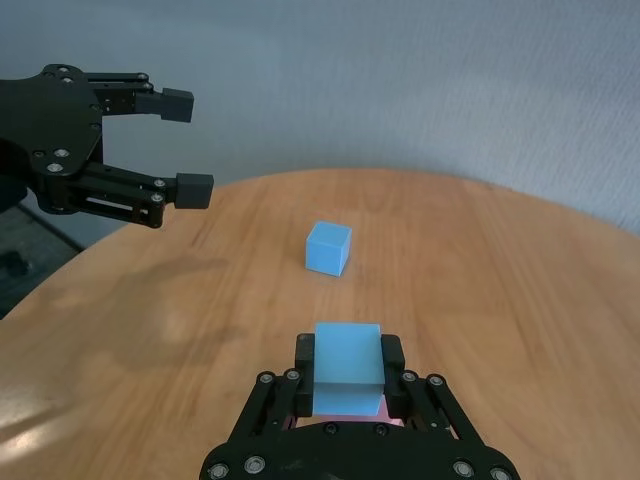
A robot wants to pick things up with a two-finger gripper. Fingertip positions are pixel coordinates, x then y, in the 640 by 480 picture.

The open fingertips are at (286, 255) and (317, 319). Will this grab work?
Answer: No

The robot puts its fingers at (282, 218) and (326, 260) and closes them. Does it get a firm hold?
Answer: No

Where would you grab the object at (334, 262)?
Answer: [[298, 249], [358, 264]]

